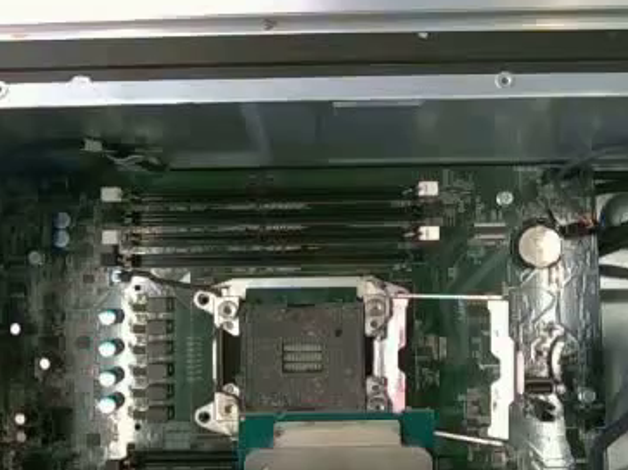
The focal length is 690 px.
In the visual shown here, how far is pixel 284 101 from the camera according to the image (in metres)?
0.18

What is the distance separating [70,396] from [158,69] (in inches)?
7.85

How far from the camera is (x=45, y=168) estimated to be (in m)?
0.32

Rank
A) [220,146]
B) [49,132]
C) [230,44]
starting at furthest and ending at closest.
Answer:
[220,146], [49,132], [230,44]

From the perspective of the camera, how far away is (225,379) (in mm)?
324

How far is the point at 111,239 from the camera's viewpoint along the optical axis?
1.026ft

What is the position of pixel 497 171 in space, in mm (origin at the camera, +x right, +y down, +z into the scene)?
(88, -31, 334)

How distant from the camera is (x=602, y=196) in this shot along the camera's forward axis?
0.35 metres

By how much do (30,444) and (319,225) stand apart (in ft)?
0.56

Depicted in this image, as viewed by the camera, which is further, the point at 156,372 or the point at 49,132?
the point at 156,372

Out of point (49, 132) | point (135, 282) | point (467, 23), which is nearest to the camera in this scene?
point (49, 132)

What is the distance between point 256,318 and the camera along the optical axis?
1.068ft

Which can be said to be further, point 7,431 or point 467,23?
point 467,23

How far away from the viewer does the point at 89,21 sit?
1.194ft

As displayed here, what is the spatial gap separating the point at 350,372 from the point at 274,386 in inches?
1.43

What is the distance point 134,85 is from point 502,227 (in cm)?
20.6

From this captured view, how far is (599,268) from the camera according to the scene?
1.091ft

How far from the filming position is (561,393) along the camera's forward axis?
31.9 cm

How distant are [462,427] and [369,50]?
0.675ft

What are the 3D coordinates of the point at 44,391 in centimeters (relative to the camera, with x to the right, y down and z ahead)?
(-12.9, 7.5, 32.5)

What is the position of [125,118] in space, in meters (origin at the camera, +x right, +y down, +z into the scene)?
(-0.070, -0.044, 0.255)

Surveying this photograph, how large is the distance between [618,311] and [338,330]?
0.464 feet
